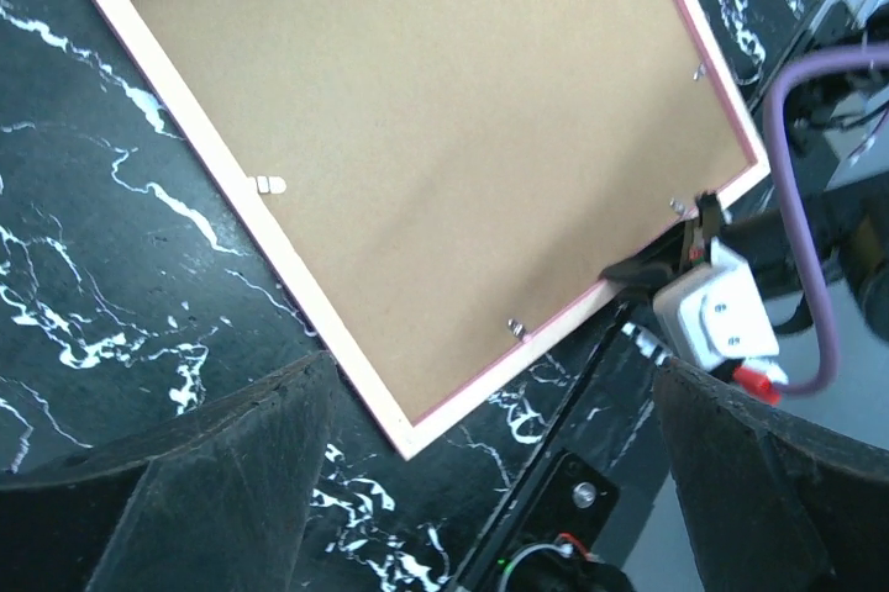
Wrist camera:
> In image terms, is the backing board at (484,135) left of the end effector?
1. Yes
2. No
1
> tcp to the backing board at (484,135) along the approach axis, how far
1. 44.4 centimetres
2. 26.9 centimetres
2
